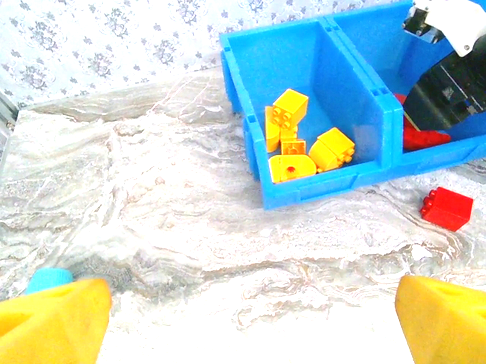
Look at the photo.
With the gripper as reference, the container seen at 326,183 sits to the right.
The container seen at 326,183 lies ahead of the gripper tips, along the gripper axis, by 234 mm.
